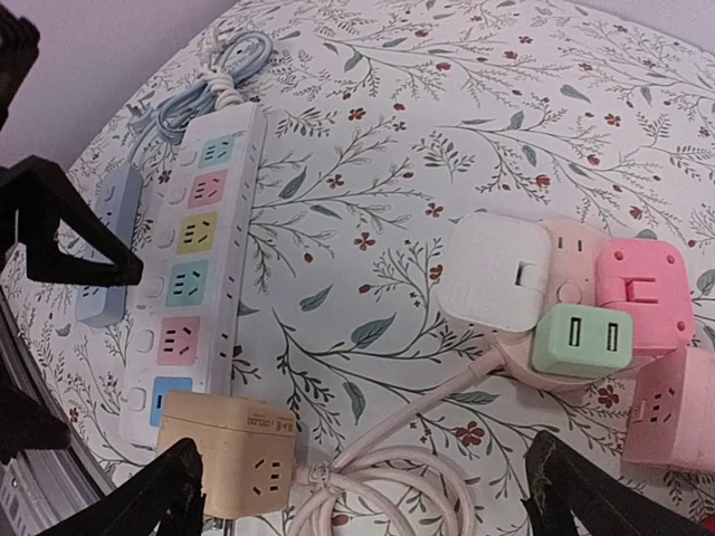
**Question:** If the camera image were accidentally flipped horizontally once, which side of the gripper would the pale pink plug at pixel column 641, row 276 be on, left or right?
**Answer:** left

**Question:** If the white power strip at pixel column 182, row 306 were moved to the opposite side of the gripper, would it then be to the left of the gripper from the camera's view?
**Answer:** no

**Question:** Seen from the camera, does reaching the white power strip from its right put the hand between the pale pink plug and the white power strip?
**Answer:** yes

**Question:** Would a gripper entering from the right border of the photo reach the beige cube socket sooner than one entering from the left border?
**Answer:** no

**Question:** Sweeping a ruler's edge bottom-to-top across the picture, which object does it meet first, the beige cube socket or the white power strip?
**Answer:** the beige cube socket

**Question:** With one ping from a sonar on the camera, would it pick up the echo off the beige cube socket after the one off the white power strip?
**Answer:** no

